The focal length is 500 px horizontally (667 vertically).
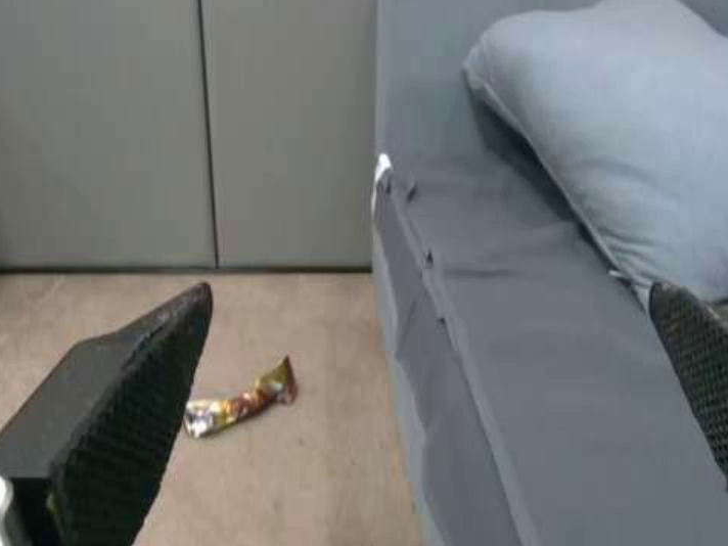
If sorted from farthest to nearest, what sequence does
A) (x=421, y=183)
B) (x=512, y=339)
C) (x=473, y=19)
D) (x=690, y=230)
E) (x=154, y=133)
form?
(x=154, y=133), (x=473, y=19), (x=421, y=183), (x=690, y=230), (x=512, y=339)

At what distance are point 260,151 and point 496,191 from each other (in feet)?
2.225

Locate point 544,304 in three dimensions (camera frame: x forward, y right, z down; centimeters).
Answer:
(46.6, 17.1, 2.2)

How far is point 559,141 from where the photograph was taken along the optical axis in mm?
673

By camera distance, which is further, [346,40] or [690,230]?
[346,40]

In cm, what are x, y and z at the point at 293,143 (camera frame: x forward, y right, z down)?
(125.1, -17.0, -23.8)

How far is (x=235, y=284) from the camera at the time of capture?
49.38 inches

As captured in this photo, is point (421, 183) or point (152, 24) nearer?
point (421, 183)

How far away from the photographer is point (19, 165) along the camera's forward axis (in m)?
1.209

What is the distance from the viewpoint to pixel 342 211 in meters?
1.315

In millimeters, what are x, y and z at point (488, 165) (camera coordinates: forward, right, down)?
(902, 226, -146)

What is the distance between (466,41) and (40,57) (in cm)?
92.6

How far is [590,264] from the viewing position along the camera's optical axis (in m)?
0.547

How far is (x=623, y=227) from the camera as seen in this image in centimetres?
54.4

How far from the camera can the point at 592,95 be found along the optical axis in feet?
2.157

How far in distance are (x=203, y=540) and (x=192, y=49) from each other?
835mm

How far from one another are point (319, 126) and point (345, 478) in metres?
0.702

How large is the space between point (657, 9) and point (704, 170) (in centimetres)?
49.0

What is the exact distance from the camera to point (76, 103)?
3.863 feet

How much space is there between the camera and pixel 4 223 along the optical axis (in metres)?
1.248

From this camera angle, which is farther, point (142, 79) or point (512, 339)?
point (142, 79)

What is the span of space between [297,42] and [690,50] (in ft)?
2.625

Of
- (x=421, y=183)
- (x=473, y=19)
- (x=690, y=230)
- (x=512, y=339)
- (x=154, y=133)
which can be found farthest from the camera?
(x=154, y=133)
